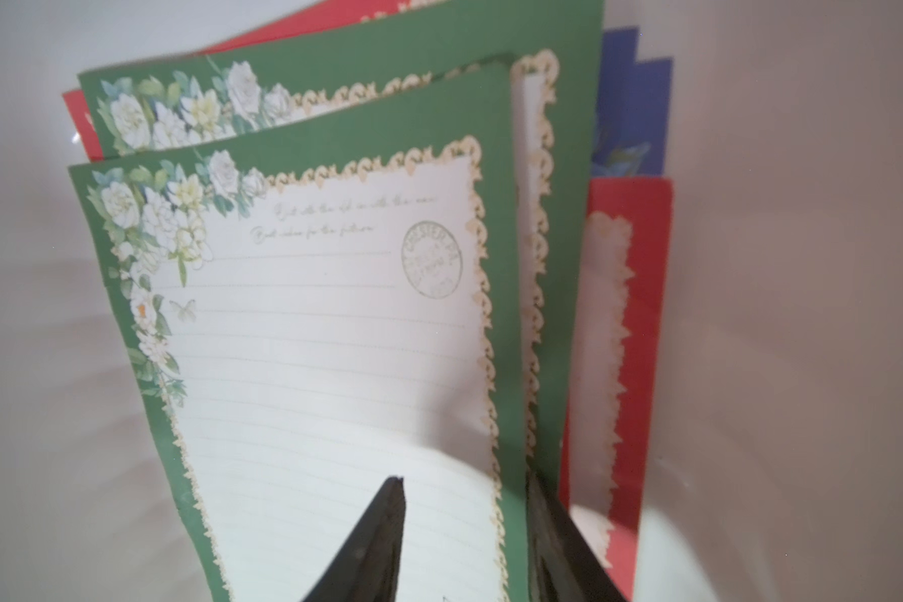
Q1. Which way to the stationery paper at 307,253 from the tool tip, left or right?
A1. left

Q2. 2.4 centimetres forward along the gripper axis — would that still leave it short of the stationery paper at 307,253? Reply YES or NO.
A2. YES

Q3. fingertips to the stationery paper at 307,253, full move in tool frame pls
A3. left: 4.9 centimetres, then up: 5.4 centimetres, then forward: 3.5 centimetres

